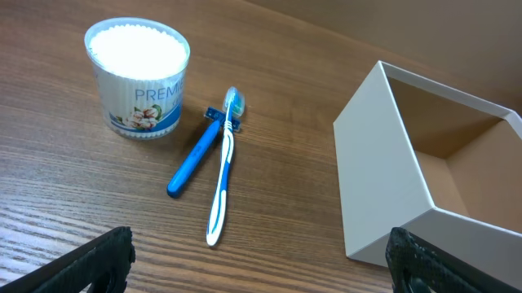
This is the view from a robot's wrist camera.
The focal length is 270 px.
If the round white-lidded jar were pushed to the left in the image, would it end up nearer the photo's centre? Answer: no
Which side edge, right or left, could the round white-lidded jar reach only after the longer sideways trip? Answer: right
